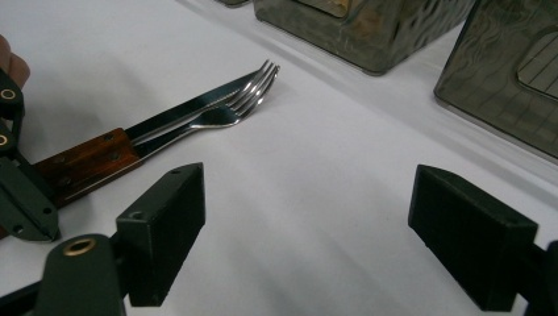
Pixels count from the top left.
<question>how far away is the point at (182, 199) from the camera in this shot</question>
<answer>7.2cm.</answer>
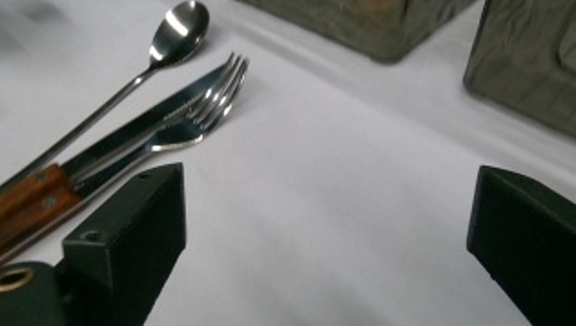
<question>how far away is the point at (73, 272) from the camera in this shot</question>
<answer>6.3cm.</answer>
